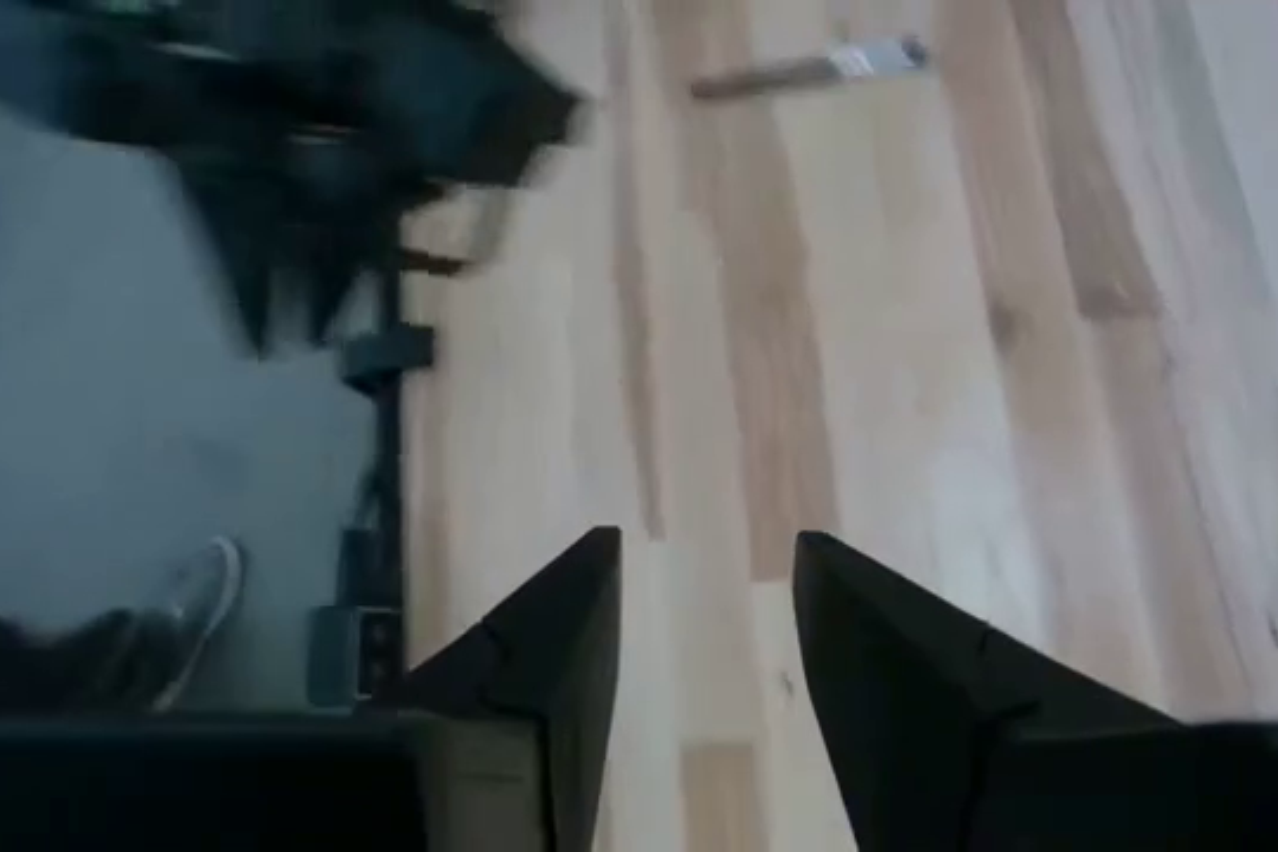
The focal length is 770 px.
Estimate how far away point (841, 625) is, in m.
0.086
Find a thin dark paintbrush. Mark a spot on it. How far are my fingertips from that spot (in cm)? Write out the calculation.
Where the fingertips would meet: pixel (713, 560), depth ≈ 10.9 cm
Thin dark paintbrush: pixel (805, 69), depth ≈ 44.3 cm
Ahead = object depth - fingertip depth = 44.3 - 10.9 = 33.4 cm
Right of the fingertips ≈ 8.6 cm
Down from the fingertips ≈ -22.7 cm
Total distance = sqrt(ahead^2 + right^2 + down^2) = sqrt(33.4^2 + 8.6^2 + (-22.7)^2) = 41.3 cm
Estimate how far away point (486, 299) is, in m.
0.444
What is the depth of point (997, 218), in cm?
40.3
